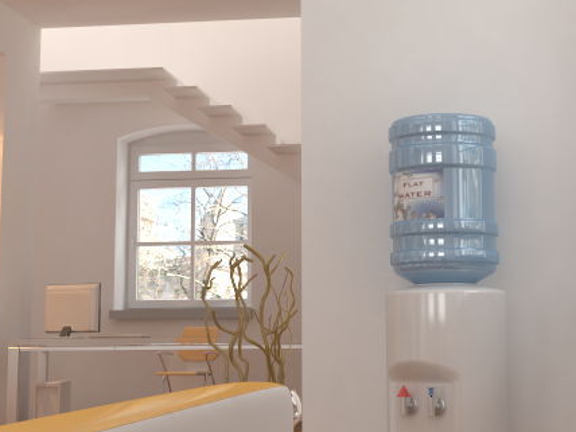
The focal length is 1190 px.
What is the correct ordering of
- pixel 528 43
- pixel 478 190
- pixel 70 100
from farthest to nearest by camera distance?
pixel 70 100
pixel 528 43
pixel 478 190

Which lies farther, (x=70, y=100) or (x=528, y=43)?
(x=70, y=100)

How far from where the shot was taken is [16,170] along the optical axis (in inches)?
386

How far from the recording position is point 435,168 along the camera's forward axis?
398 cm

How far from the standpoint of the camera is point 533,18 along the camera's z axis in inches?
173

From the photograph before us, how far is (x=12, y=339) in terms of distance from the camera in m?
8.94

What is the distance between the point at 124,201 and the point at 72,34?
1.70 metres

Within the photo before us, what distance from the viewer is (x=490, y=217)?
4036 millimetres

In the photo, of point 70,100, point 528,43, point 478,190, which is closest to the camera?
point 478,190

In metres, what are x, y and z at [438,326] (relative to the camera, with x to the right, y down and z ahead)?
(0.49, 0.36, 3.90)

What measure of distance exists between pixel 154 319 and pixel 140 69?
239cm

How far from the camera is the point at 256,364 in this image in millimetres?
10954

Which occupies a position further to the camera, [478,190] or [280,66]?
[280,66]

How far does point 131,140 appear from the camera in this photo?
459 inches

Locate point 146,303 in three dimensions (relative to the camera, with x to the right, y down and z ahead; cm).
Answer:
(-135, 83, 1153)

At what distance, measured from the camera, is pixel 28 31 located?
10.1 m

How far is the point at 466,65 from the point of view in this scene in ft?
14.5

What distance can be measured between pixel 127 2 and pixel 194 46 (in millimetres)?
1904

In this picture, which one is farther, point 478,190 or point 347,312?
point 347,312

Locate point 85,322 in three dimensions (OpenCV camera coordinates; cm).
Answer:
(-154, 81, 929)

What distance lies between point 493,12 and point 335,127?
2.41 ft

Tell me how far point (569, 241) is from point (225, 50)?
737cm

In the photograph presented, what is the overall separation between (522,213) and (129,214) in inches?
303
